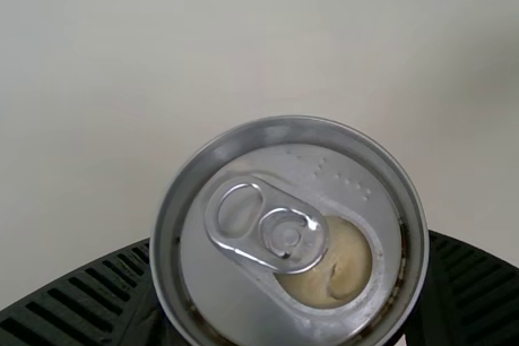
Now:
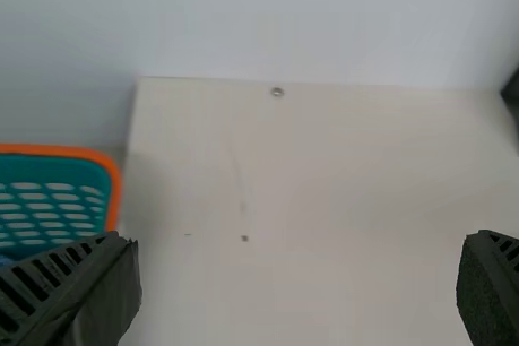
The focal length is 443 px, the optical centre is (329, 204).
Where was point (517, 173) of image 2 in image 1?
out of view
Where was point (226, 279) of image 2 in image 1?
out of view
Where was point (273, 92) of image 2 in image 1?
out of view
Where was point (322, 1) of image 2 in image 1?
out of view
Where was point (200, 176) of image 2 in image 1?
out of view
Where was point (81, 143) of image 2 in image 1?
out of view
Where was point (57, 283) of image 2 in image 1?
on the gripper
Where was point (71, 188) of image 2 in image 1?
out of view
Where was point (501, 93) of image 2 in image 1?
out of view
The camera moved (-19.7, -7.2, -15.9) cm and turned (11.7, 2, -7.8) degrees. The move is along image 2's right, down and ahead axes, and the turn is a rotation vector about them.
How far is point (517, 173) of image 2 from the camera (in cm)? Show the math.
Same point in image 1: out of view, so can't triangulate
Estimated depth: about 56.2 cm
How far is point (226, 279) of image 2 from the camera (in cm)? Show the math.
Same point in image 1: out of view, so can't triangulate
Estimated depth: about 43.9 cm
